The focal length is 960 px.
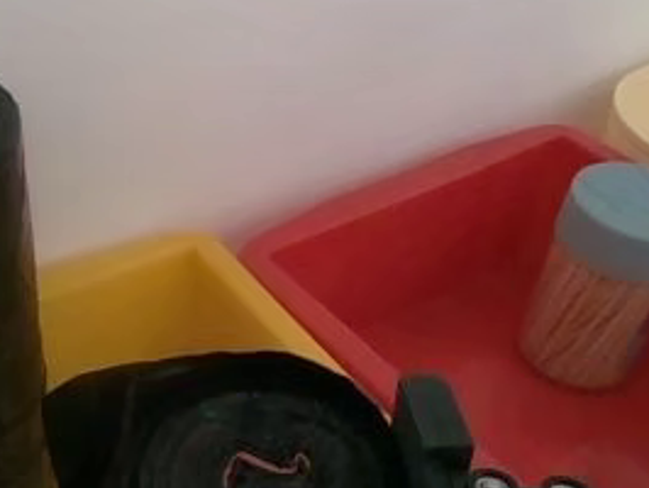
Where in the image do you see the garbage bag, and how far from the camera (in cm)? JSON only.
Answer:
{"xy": [257, 479], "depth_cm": 16.1}

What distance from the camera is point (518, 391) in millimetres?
416

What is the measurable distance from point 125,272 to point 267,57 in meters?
0.090

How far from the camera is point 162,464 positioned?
159mm

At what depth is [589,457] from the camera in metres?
0.392

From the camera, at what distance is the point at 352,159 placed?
400 millimetres

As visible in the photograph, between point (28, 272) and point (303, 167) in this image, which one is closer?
point (28, 272)

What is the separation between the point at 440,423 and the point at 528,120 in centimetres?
32.2

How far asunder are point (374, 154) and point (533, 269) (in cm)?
10.9

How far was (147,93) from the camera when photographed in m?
0.314

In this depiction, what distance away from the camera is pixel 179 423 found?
16.5 cm

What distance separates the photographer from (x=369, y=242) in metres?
0.399

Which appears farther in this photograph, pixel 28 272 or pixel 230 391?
pixel 28 272

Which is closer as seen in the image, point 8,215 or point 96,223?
point 8,215

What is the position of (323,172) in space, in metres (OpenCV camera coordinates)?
(-0.002, -0.028, 0.392)

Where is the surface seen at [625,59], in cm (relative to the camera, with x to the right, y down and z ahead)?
(13.9, -8.6, 49.2)

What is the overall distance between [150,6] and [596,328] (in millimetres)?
217

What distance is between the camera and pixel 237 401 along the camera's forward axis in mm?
171
